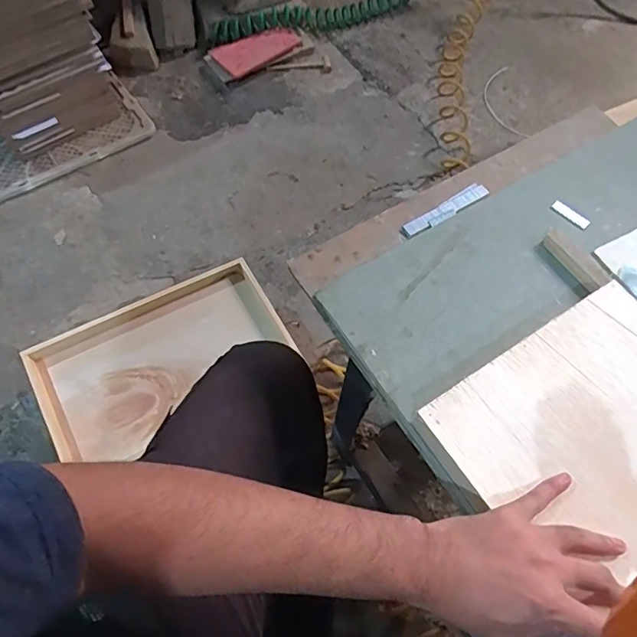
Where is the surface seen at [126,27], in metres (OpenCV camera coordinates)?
(-0.477, -0.724, 1.236)

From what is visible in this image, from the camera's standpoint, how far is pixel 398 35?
1427 mm

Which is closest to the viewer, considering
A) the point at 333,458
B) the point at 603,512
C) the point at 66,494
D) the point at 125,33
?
the point at 66,494

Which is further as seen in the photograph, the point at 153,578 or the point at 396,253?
the point at 396,253

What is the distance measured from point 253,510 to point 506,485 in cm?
20.5

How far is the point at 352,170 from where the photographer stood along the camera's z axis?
1.197m

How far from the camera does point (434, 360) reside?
0.473 m

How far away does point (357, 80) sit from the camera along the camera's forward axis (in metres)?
1.329

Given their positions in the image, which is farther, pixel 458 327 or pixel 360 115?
pixel 360 115

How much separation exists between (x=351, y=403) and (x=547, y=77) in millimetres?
1266

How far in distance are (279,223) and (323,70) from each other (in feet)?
1.676

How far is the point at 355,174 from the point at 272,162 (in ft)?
0.660

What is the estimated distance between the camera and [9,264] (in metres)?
1.033

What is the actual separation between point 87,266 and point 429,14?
1201 millimetres

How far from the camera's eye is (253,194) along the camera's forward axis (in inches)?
45.21

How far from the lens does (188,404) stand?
1.831 ft

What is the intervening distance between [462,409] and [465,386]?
0.076 feet

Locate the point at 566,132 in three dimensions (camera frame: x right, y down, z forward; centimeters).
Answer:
(31.3, -23.5, 62.7)

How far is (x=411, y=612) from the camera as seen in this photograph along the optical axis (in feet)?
2.534

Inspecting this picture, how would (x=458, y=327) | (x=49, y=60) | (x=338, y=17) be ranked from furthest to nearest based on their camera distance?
(x=338, y=17) > (x=49, y=60) > (x=458, y=327)

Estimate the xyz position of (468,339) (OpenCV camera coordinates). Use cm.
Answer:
(14.6, 2.1, 48.5)

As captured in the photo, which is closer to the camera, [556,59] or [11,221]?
[11,221]

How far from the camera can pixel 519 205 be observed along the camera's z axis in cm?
56.3
